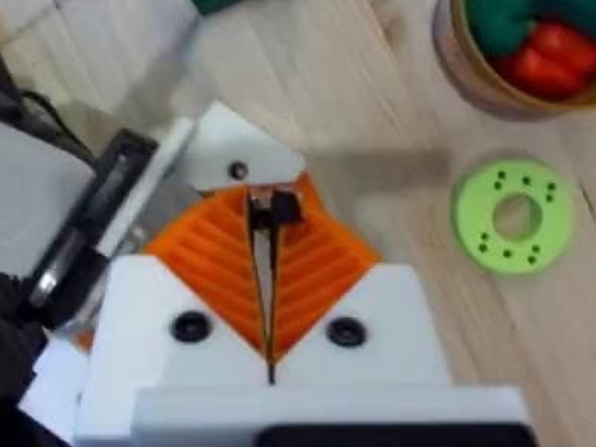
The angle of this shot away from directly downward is 8°.
